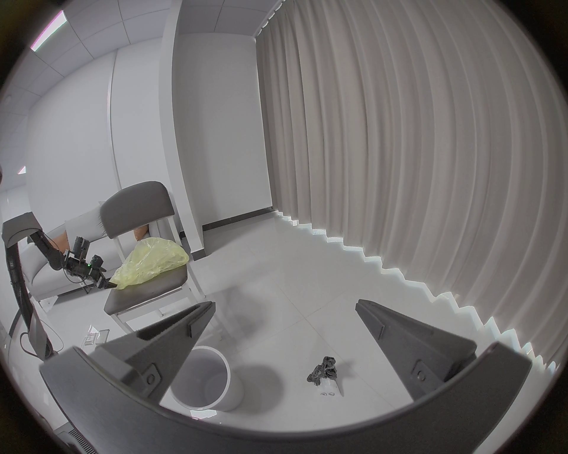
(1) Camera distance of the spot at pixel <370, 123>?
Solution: 79 centimeters
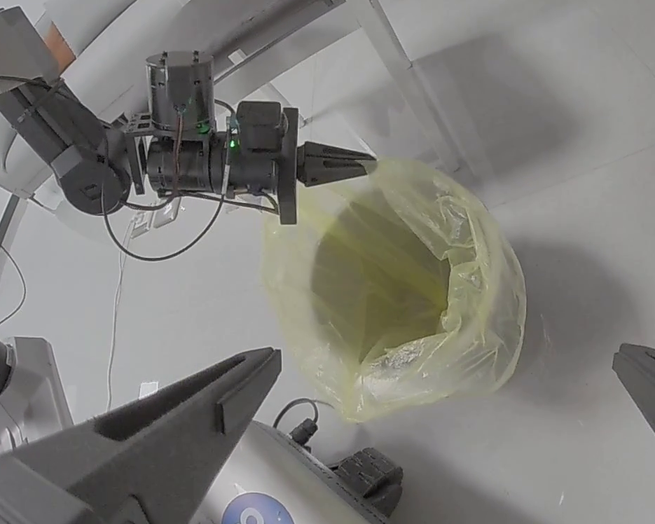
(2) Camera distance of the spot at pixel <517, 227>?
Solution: 54 centimeters
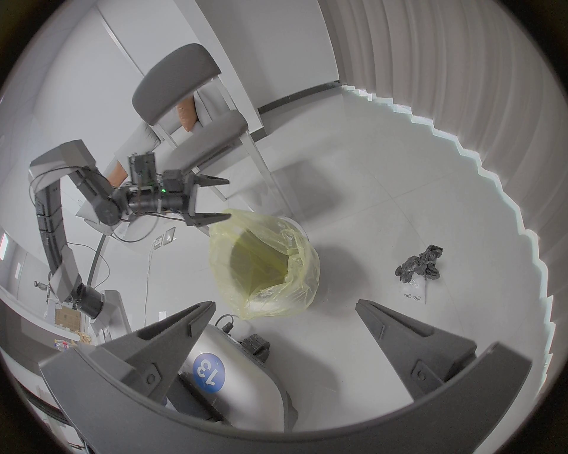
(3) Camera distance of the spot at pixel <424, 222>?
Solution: 47 centimeters
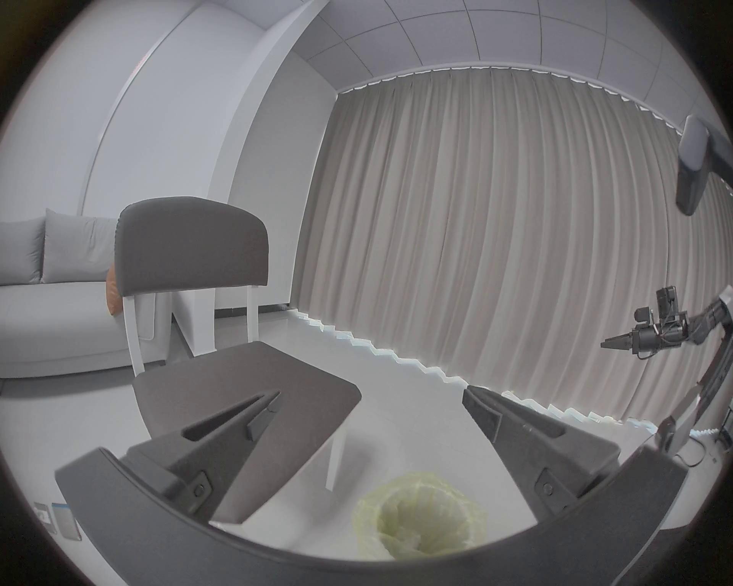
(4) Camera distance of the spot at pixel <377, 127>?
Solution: 169 centimeters
